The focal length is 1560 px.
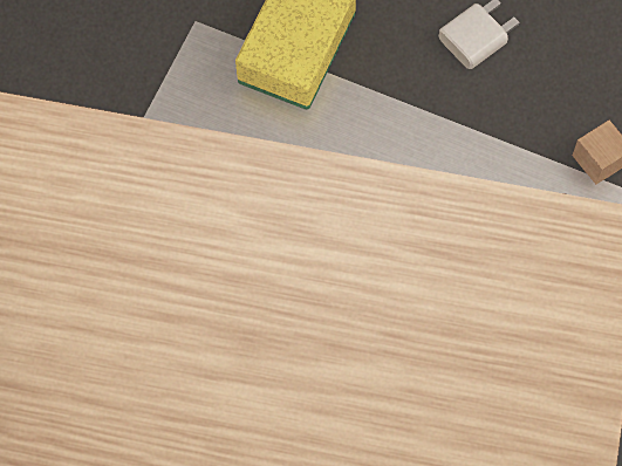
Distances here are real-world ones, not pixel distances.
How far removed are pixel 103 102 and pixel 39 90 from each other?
0.052 metres

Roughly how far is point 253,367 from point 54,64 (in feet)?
2.477

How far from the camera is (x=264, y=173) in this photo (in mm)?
546

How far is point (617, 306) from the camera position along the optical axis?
1.728 feet

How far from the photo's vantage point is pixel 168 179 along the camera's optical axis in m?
0.545

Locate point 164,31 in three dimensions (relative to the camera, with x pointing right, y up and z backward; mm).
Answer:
(-116, 161, -1241)

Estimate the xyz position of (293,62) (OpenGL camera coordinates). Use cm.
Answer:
(-1.3, 12.9, -118.4)

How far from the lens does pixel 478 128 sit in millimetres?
1206

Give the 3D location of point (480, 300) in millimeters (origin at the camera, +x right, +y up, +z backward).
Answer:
(57, -23, -528)

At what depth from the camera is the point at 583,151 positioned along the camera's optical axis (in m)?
1.169

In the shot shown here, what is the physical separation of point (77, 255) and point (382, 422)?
0.389 feet

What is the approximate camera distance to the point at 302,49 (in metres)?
1.188

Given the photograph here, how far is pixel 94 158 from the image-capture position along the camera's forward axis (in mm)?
549

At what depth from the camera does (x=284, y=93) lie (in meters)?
1.199

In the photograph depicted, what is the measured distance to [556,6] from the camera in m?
1.245

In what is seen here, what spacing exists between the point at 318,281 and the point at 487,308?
0.058 m

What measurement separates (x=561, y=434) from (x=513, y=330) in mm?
38
